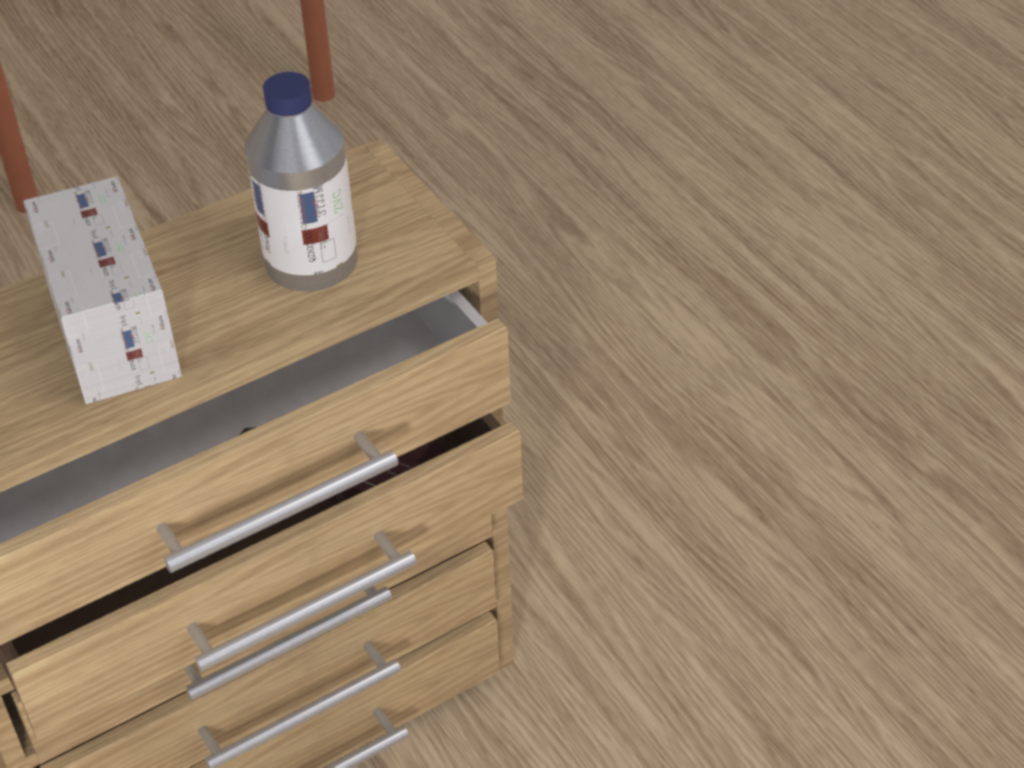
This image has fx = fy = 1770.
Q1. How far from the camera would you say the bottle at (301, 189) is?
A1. Approximately 1.14 m.

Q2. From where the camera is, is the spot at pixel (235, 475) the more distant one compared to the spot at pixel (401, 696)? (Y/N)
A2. N.

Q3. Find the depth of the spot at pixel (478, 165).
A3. It's 2.05 m away.

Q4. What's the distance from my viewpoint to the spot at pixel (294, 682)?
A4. Roughly 1.38 m from the viewpoint.

